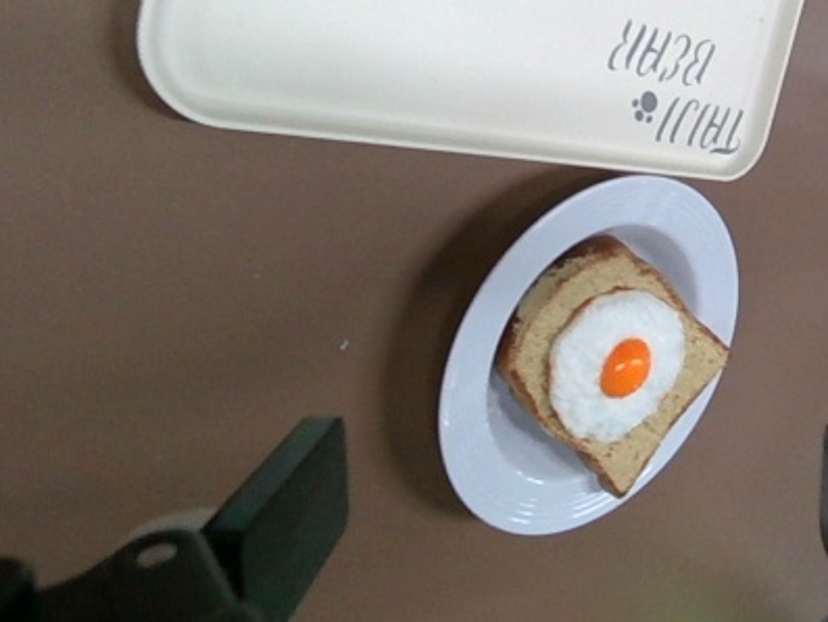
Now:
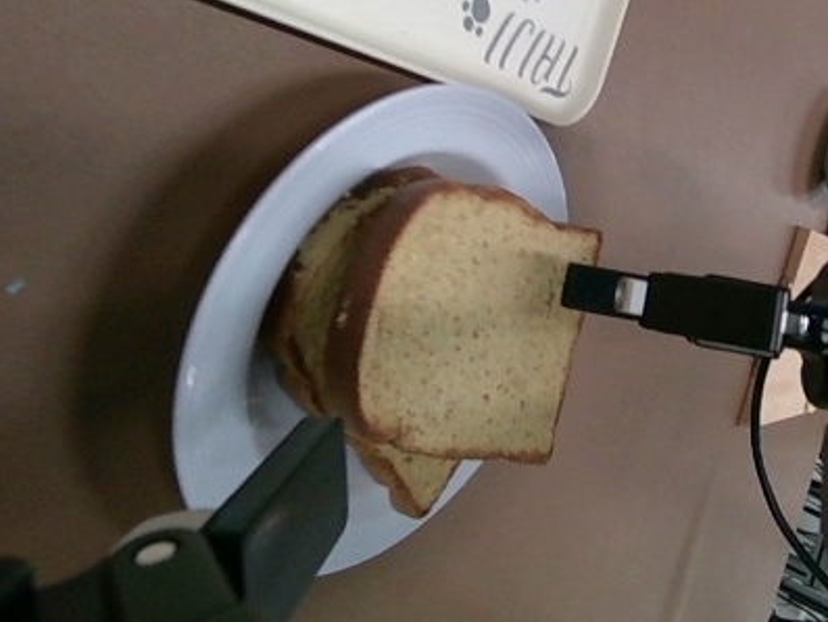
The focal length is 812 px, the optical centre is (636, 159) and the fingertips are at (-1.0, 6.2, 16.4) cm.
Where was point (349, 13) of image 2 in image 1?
[541, 133]
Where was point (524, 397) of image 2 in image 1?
[671, 418]
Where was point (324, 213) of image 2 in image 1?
[534, 280]
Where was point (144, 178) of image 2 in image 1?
[411, 269]
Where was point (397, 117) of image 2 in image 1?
[581, 208]
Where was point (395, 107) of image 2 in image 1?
[576, 204]
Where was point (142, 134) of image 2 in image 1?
[407, 242]
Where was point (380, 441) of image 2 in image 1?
[583, 442]
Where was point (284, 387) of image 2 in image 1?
[516, 401]
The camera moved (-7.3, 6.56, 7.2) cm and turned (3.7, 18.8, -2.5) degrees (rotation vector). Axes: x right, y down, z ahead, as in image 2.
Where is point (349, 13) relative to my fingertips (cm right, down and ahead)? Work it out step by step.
Same point in image 1: (541, 133)
Lens distortion: small
Without the rotation = (541, 133) rotated by (-3.7, -18.8, 2.5) degrees = (249, 175)
Parallax in y = 175 - 13 = 162 px
Pixels from centre = 175 - 159 = 16 px
Depth = (focal length · move down - pixels from centre · move ahead) / parallax = (812 · 6.56 - 16 · 7.2) / 162 = (5326.72 - 115.2) / 162 = 5211.52 / 162 = 32.2 cm
Right of the camera = (x - centre x) · depth / focal length = (349 - 636) · 32.2 / 812 = -11.4 cm
Down from the camera = (y - centre y) · depth / focal length = (13 - 159) · 32.2 / 812 = -5.8 cm
Offset = (right, down, depth) - fingertips = (-11.4, -5.8, 32.2) - (-1.0, 6.2, 16.4) = (-10.4, -12.0, 15.8) cm
Would closing now pinch that exact spot? no
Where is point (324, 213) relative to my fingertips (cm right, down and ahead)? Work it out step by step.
Same point in image 1: (534, 280)
Lens distortion: small
Without the rotation = (534, 280) rotated by (-3.7, -18.8, 2.5) degrees = (230, 339)
Parallax in y = 339 - 213 = 126 px
Pixels from centre = 339 - 159 = 180 px
Depth = (focal length · move down - pixels from centre · move ahead) / parallax = (812 · 6.56 - 180 · 7.2) / 126 = (5326.72 - 1296) / 126 = 4030.72 / 126 = 32.0 cm
Right of the camera = (x - centre x) · depth / focal length = (324 - 636) · 32.0 / 812 = -12.3 cm
Down from the camera = (y - centre y) · depth / focal length = (213 - 159) · 32.0 / 812 = 2.1 cm
Offset = (right, down, depth) - fingertips = (-12.3, 2.1, 32.0) - (-1.0, 6.2, 16.4) = (-11.3, -4.1, 15.6) cm
Would closing now pinch that exact spot? no
